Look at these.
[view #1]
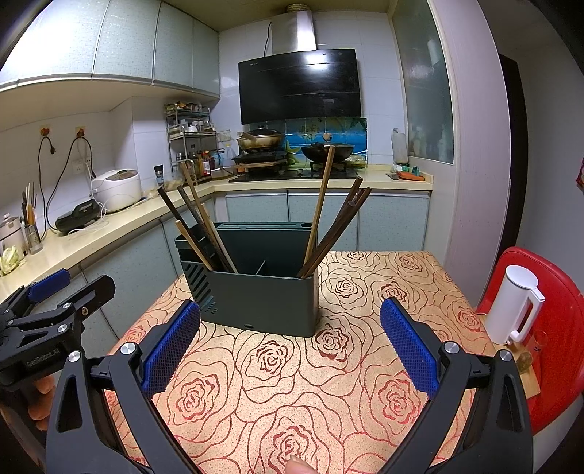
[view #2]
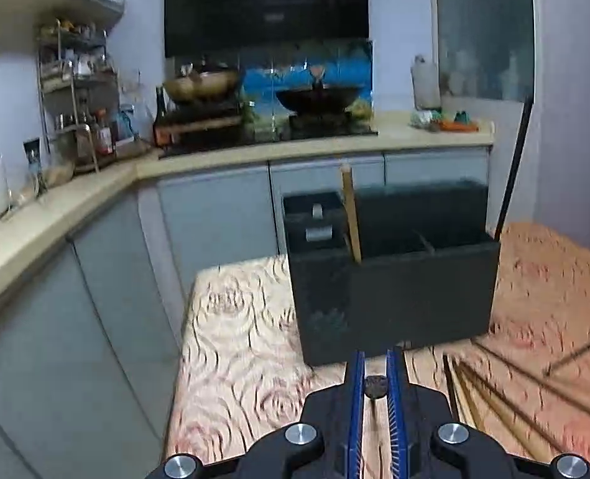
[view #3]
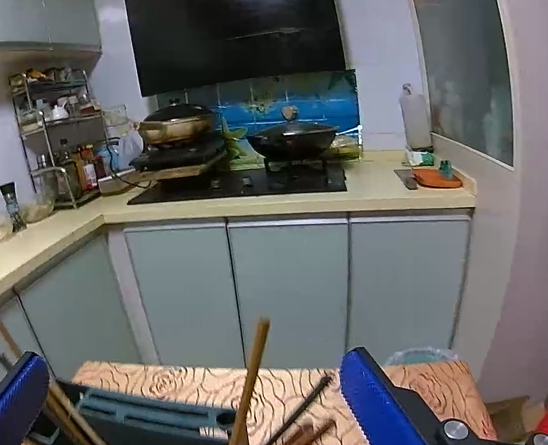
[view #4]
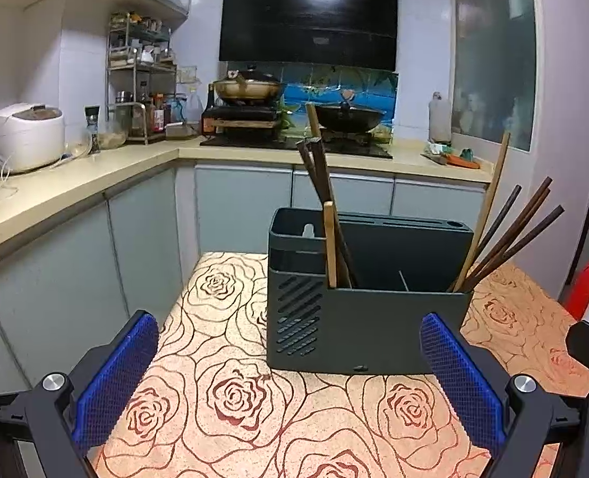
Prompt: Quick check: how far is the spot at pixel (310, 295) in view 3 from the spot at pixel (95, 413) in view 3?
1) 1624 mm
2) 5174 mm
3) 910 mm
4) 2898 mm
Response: 3) 910 mm

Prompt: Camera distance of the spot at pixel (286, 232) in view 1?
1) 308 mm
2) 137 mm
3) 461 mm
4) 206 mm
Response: 1) 308 mm

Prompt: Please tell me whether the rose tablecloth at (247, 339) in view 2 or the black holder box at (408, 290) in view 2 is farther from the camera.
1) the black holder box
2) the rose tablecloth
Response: 2) the rose tablecloth

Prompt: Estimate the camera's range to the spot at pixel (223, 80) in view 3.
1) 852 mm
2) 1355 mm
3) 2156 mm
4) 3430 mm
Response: 2) 1355 mm

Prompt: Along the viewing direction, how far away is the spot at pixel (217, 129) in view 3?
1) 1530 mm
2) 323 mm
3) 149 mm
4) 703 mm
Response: 1) 1530 mm

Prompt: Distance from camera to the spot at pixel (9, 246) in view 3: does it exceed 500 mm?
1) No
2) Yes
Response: 2) Yes

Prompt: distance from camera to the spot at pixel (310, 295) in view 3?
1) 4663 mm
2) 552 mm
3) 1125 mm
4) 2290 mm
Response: 3) 1125 mm

